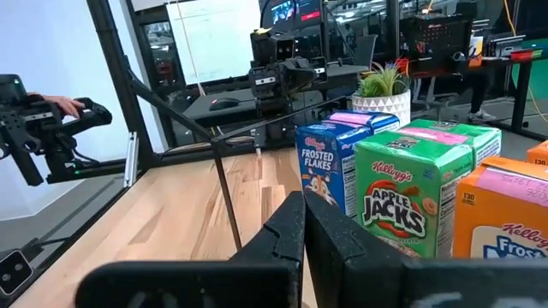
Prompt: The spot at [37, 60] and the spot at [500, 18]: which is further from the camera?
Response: the spot at [500, 18]

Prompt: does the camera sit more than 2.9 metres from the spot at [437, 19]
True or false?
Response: false

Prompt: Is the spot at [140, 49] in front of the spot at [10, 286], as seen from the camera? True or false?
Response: false

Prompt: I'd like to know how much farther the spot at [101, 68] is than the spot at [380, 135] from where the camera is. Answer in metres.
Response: 2.78 metres

